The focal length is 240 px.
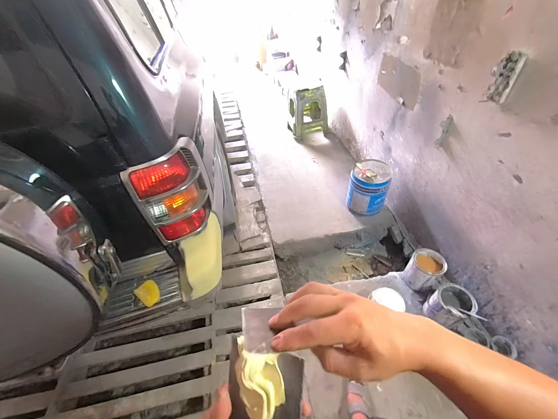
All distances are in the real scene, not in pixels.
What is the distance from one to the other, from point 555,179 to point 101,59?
56.43 inches

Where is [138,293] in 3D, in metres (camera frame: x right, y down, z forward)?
(-0.523, 0.310, 0.907)

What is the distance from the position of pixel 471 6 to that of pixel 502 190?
2.543 feet

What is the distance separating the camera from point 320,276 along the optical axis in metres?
1.832

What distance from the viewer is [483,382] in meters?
0.223

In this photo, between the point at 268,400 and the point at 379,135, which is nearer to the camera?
the point at 268,400

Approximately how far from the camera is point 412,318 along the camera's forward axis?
0.249 meters

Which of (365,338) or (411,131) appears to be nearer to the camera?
(365,338)

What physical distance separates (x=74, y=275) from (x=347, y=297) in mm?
576

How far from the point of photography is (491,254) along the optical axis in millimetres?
1182

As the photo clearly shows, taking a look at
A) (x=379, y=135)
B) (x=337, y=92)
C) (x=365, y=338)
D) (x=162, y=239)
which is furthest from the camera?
(x=337, y=92)

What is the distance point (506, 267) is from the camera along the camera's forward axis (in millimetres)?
1125

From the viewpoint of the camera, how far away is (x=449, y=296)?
1.293 meters

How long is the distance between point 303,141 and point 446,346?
9.111ft

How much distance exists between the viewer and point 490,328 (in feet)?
4.147

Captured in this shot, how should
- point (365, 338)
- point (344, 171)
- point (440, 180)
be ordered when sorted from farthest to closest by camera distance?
point (344, 171), point (440, 180), point (365, 338)

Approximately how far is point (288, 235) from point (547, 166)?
1.384 m

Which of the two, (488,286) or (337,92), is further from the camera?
(337,92)

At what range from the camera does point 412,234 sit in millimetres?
1752

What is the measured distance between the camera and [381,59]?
169.8 cm

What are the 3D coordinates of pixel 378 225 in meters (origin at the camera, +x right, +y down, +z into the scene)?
(0.795, 0.131, 1.952)

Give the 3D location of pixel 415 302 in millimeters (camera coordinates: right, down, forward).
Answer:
(806, 548, 1440)

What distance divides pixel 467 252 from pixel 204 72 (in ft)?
5.870
